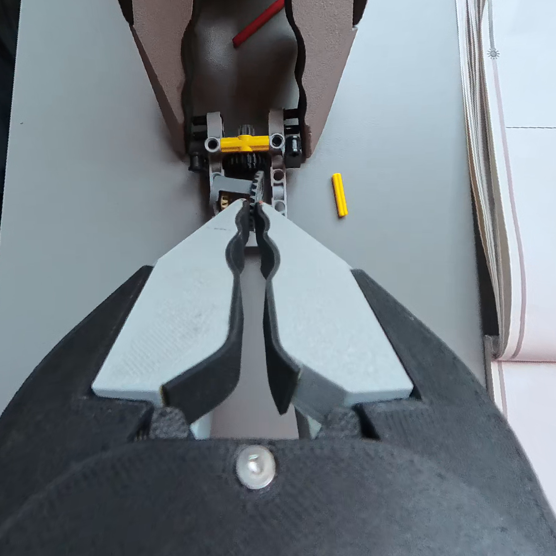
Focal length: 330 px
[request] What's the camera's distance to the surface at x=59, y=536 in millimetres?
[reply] 45 mm.
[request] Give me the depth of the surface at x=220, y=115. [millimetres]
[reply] 162 mm.
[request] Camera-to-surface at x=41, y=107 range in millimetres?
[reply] 174 mm.
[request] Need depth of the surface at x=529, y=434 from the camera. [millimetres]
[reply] 194 mm.
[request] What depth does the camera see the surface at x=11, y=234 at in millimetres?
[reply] 181 mm.
